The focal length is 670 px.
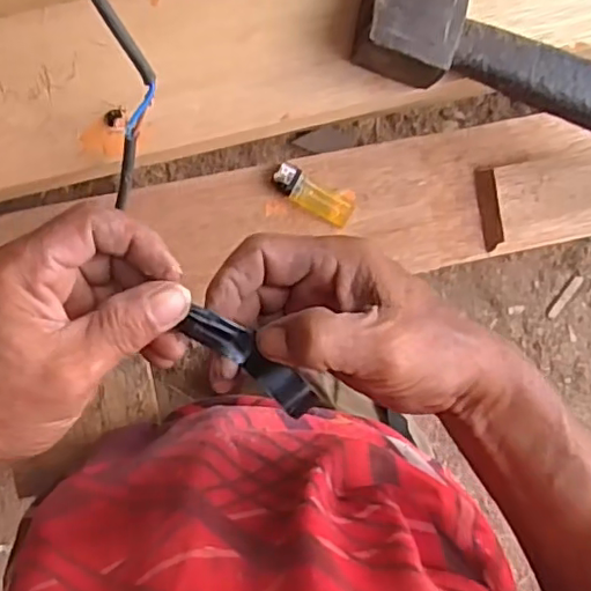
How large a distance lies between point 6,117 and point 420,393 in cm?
31.0

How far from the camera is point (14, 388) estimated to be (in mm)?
264

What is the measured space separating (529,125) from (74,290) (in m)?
0.398

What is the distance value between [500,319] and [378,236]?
3.180 feet

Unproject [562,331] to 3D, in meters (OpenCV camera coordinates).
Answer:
(0.558, 0.078, 1.459)

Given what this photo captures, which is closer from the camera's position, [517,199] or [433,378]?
[433,378]

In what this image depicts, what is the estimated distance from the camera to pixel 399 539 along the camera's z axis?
1.041ft

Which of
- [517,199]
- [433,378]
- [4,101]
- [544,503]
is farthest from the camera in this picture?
[517,199]

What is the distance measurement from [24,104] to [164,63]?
0.094 metres

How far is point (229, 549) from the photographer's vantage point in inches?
11.74

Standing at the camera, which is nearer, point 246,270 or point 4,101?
point 246,270

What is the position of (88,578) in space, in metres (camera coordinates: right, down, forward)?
(-0.093, 0.128, 0.288)

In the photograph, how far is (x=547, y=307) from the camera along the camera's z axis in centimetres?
144.5

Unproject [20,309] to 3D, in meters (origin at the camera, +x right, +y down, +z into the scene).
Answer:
(-0.115, 0.006, 0.268)

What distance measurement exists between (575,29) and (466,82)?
8.8cm

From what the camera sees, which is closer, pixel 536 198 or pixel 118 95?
pixel 118 95

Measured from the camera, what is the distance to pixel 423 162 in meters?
0.543

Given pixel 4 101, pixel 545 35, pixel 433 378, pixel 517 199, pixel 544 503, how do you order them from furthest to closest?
pixel 517 199, pixel 545 35, pixel 4 101, pixel 544 503, pixel 433 378

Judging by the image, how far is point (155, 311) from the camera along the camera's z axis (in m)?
0.292

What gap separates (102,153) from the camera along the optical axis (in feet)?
1.416

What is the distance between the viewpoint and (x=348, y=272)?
0.312 metres

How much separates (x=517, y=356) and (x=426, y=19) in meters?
0.234

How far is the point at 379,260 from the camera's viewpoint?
1.034ft
